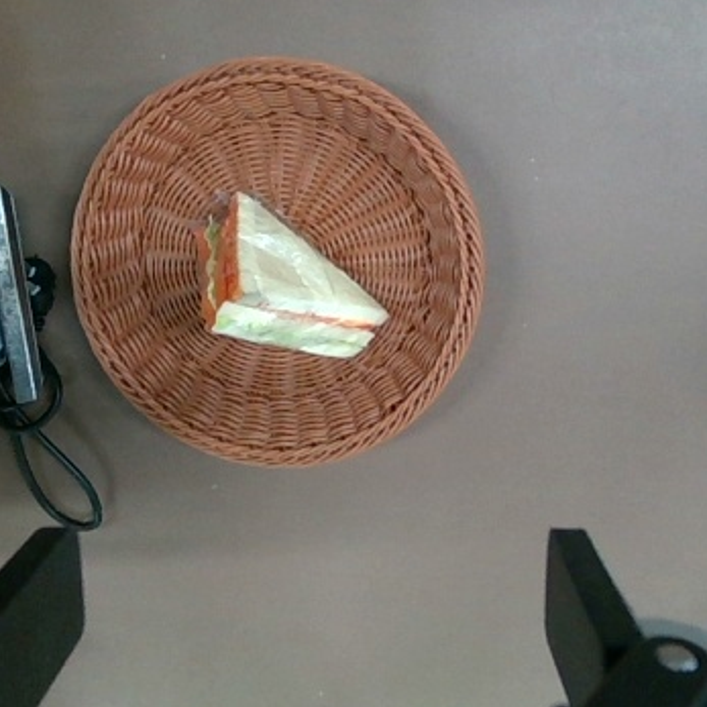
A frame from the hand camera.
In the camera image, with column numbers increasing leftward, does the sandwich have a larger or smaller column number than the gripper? Larger.
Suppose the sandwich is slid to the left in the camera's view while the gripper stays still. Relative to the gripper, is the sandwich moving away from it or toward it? Away from it.
